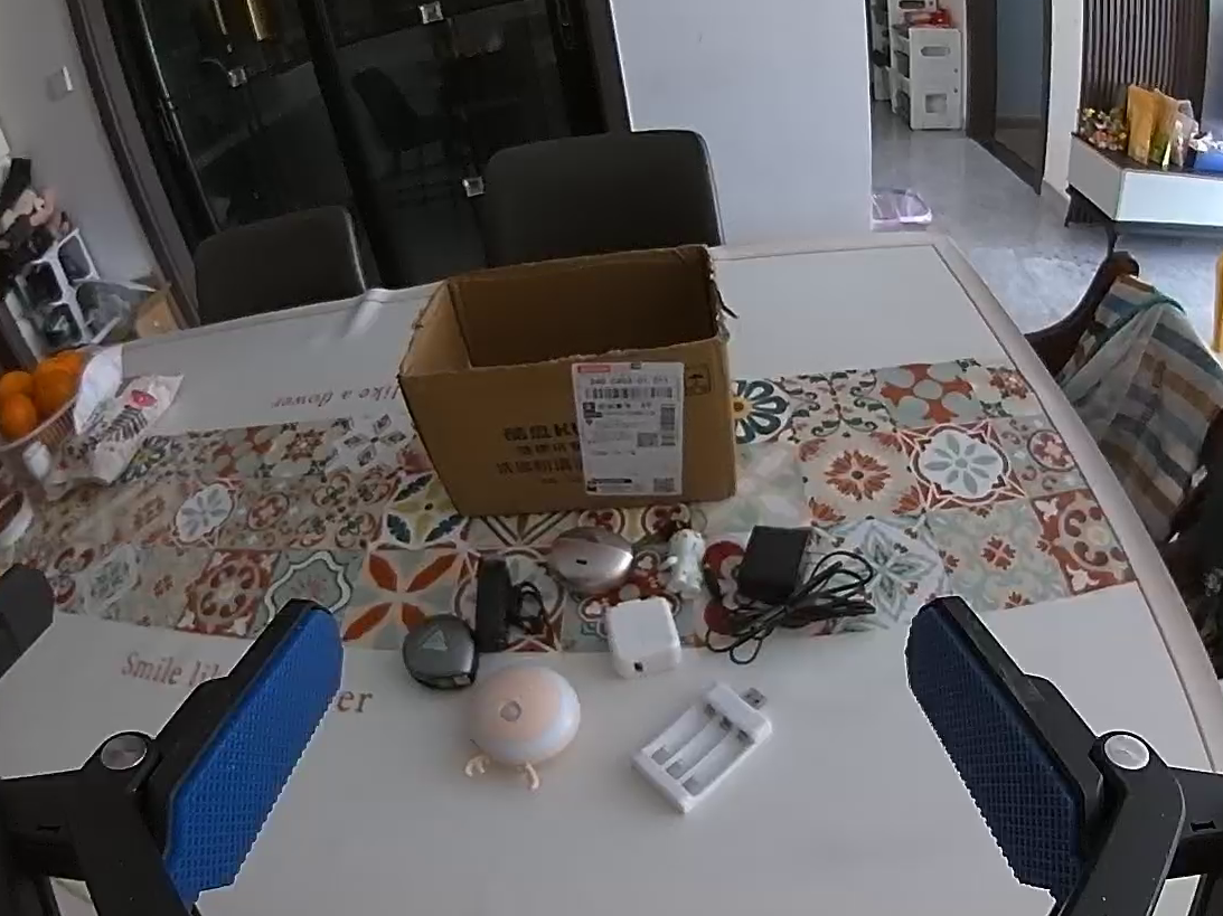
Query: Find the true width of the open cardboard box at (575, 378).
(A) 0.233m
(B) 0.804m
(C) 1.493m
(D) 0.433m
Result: (A) 0.233m
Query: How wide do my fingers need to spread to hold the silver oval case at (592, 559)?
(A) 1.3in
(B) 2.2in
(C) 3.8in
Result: (B) 2.2in
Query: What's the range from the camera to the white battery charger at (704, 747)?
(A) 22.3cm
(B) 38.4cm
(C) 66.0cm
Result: (B) 38.4cm
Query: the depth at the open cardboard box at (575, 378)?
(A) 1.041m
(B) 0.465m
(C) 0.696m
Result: (B) 0.465m
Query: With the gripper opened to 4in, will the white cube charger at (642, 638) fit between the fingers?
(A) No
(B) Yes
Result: (B) Yes
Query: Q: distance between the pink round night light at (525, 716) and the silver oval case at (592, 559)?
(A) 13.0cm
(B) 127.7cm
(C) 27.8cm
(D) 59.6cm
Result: (A) 13.0cm
